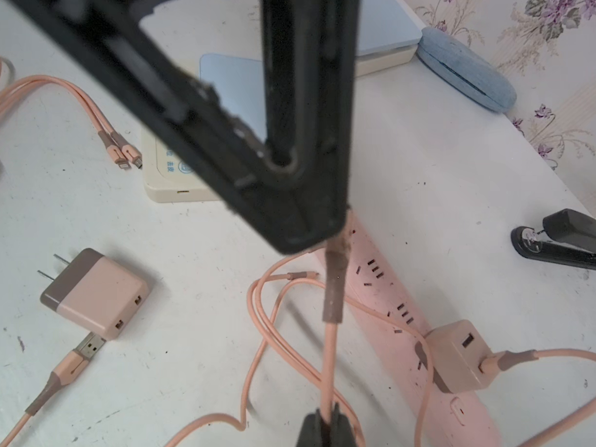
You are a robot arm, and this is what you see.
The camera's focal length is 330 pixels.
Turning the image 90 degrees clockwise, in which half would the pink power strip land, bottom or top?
bottom
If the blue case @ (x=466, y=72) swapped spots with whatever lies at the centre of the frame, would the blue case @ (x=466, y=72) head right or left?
left
